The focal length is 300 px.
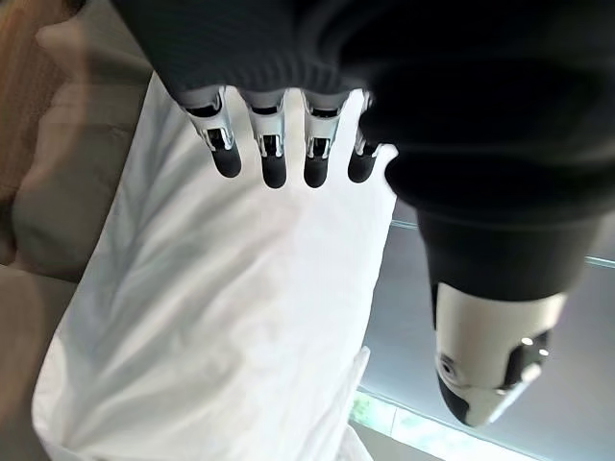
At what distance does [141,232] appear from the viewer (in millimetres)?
282

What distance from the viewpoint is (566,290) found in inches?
2.69

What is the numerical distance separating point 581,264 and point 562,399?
147.5 centimetres

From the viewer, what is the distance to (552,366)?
107.2 cm

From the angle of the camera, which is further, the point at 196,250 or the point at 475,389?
the point at 196,250

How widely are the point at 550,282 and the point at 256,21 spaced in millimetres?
84

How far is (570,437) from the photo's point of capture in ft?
3.967

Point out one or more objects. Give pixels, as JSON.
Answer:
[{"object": "white duvet", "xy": [222, 316]}]

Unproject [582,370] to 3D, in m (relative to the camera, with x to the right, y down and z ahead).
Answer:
(0.905, 0.414, 1.011)

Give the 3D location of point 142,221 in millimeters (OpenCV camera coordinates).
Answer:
(-162, -25, 285)

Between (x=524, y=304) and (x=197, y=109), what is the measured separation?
123mm

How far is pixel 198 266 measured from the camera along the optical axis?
278mm

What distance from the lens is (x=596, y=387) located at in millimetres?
1018

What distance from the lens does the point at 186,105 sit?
10.7cm

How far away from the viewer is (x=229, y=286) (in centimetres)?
28.6

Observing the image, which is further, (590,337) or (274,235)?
(590,337)

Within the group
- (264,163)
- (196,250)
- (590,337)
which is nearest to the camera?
(264,163)

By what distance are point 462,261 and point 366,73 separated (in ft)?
0.155
